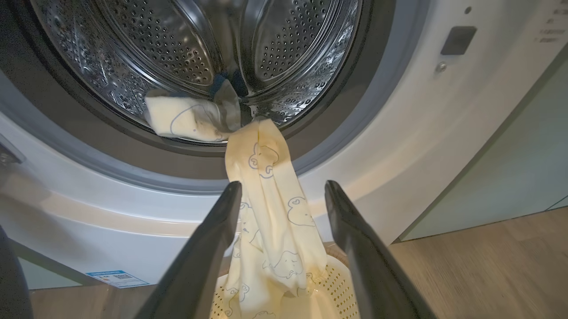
**Which is the more distant of the point at (156, 245) and the point at (135, 182)?**
The point at (156, 245).

**How far apart are the point at (138, 299) and the point at (156, 245) in real space, point to point?**
My estimate is 10.6 inches.

**How far from the camera would you say the point at (50, 84) is?**
Its depth is about 7.4 inches.

**Is the point at (138, 299) out past 7 inches from the camera? (Y/N)**
Y

